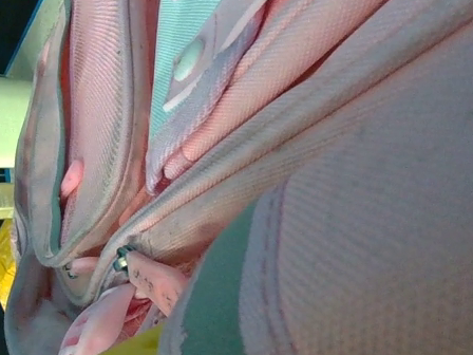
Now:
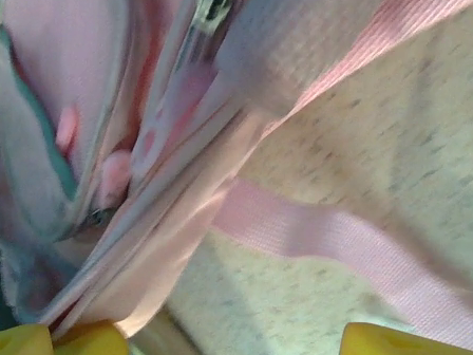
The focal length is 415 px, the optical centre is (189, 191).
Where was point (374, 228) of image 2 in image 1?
hidden
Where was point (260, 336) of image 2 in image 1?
out of view
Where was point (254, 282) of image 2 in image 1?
hidden
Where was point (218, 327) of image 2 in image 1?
out of view
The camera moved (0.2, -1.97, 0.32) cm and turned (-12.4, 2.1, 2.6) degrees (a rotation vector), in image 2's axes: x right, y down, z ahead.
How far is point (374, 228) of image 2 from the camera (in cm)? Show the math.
Match in image 1: hidden, so can't triangulate
Depth ≈ 18.0 cm
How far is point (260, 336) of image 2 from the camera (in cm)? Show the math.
Match in image 1: out of view, so can't triangulate
Depth ≈ 25.3 cm
